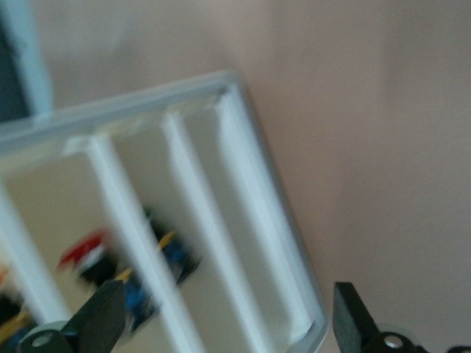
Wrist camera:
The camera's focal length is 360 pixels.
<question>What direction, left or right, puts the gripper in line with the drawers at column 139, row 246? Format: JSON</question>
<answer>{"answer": "left"}</answer>
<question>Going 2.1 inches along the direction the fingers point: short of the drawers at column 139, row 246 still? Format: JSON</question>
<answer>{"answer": true}</answer>
